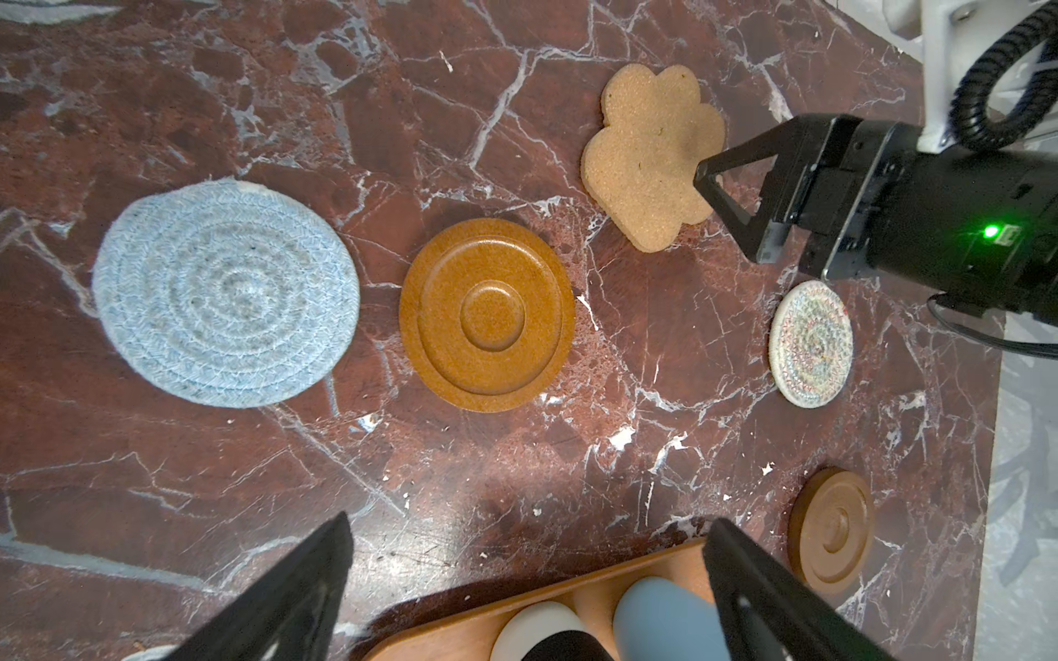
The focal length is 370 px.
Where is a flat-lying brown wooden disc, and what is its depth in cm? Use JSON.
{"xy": [486, 297], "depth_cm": 22.8}
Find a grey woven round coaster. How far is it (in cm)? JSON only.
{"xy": [226, 287], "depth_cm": 18.2}
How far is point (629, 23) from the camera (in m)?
0.264
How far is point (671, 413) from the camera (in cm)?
28.8
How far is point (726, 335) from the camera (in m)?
0.305
